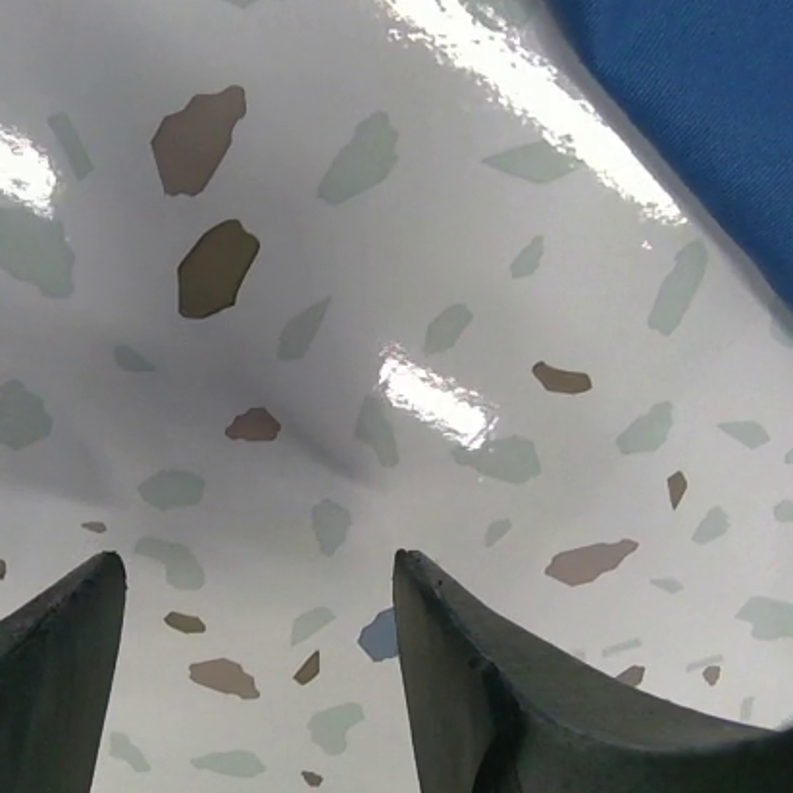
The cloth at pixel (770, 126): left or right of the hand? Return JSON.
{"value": "right"}

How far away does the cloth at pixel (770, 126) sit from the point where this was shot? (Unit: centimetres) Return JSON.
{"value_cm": 12.8}

